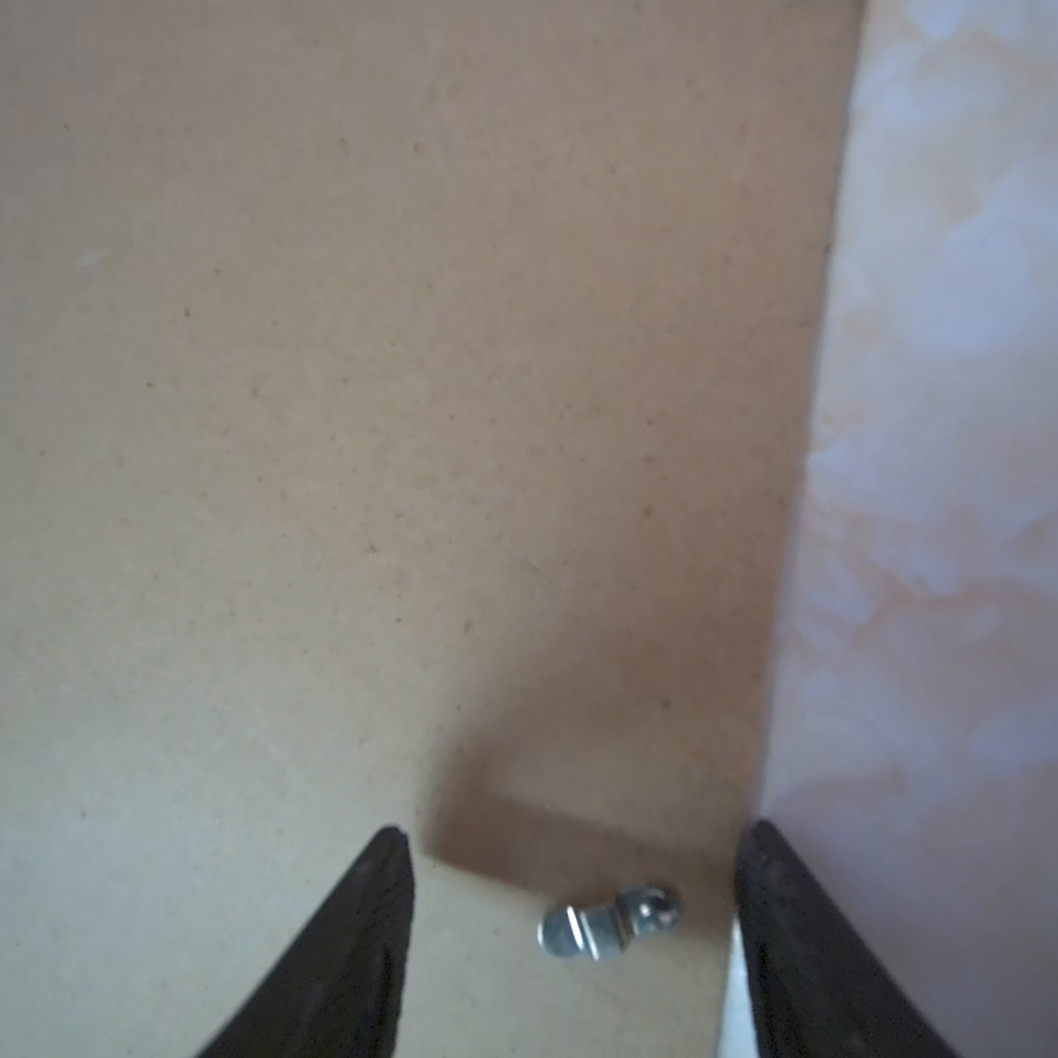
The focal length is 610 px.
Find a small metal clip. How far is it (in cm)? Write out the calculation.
Pixel: (606, 916)
Opposite edges: (539, 944), (682, 906)
Size in pixels = sqrt((682 - 539)^2 + (944 - 906)^2) = 148 px
True size: about 2.4 cm
Distance from the camera = focal length * true size / size in pixels = 610 * 2.4 / 148 = 9.9 cm
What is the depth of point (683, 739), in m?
0.09
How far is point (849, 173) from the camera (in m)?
0.09
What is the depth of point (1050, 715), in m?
0.08
